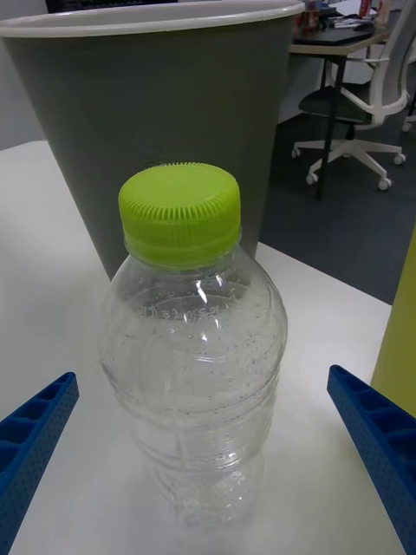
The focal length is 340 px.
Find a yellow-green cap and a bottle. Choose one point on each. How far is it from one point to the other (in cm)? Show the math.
Yellow-green cap: pixel (185, 217), depth ~ 7.7 cm
Bottle: pixel (194, 345), depth ~ 9.1 cm
Difference across the image ~ 3.2 cm
Depth difference = 9.1 - 7.7 = 1.4 cm
Total distance = sqrt(difference across the image**2 + depth difference**2) = sqrt(3.2**2 + 1.4**2) = 3.5 cm
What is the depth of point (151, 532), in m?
0.200
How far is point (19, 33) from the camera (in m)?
0.173
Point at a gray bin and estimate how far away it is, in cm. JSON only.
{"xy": [104, 99], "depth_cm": 18.4}
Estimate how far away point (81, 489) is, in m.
0.219
